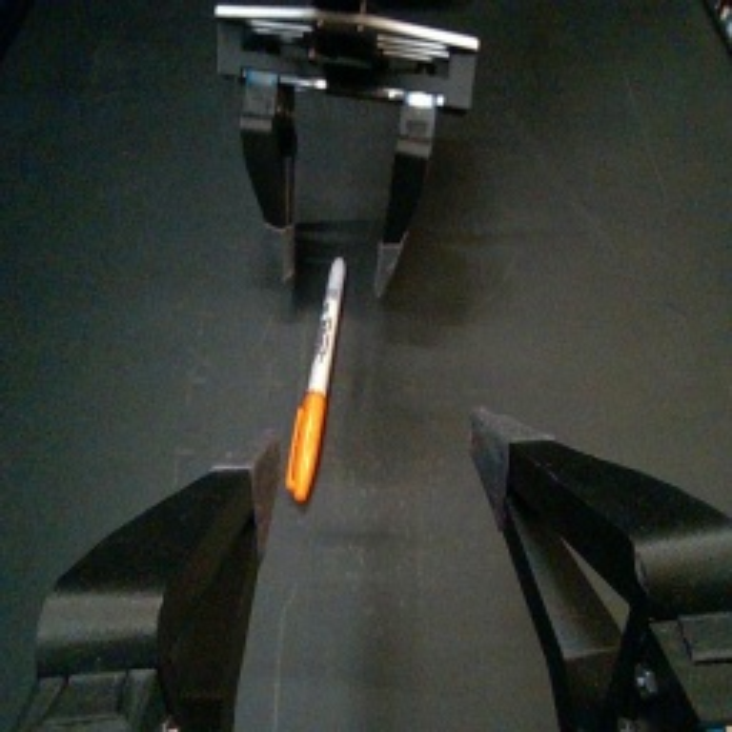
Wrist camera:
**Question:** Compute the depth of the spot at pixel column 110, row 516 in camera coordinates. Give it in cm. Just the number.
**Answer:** 25.9

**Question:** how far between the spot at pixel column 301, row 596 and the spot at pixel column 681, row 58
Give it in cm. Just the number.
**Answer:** 47.4

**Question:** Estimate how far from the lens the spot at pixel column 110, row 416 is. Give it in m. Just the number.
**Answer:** 0.283

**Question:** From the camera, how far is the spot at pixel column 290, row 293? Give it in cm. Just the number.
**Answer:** 31.6

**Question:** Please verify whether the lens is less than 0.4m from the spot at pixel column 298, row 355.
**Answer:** Yes.

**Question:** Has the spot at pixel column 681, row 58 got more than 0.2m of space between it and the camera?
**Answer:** Yes.

